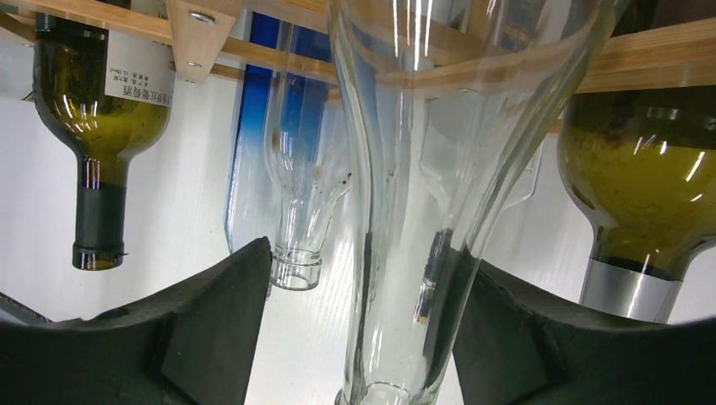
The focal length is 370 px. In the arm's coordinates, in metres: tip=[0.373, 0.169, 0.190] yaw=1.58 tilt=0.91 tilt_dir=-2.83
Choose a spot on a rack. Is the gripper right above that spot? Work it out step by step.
Rack: at (650, 59)
Going straight down, the gripper lands at: (428, 216)
Gap right in the picture ≈ 0.088 m
Gap up in the picture ≈ 0.052 m
Picture right, in the arm's axes = (cos(yaw), sin(yaw)) = (cos(1.58), sin(1.58)) = (-0.009, 1.000)
Picture up, in the arm's axes = (-sin(yaw), cos(yaw)) = (-1.000, -0.009)
Move = gap right × picture right + gap up × picture up = 0.088 × (-0.009, 1.000) + 0.052 × (-1.000, -0.009) = (-0.053, 0.088) m
New position = tip + move = (0.373, 0.169) + (-0.053, 0.088) = (0.320, 0.257) m
Length of the move = √((-0.053)² + 0.088²) = 0.103 m
Lined up (within 0.02 m)? 0.103 ≥ 0.02, so no
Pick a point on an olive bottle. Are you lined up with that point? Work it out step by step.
Olive bottle: at (642, 194)
Going straight down, the gripper lands at: (428, 216)
Gap right in the picture ≈ 0.101 m
Gap up in the picture ≈ 0.020 m
Picture right, in the arm's axes = (cos(yaw), sin(yaw)) = (cos(1.58), sin(1.58)) = (-0.009, 1.000)
Picture up, in the arm's axes = (-sin(yaw), cos(yaw)) = (-1.000, -0.009)
Move = gap right × picture right + gap up × picture up = 0.101 × (-0.009, 1.000) + 0.020 × (-1.000, -0.009) = (-0.021, 0.101) m
New position = tip + move = (0.373, 0.169) + (-0.021, 0.101) = (0.352, 0.270) m
Length of the move = √((-0.021)² + 0.101²) = 0.103 m
Lined up (within 0.02 m)? 0.103 ≥ 0.02, so no
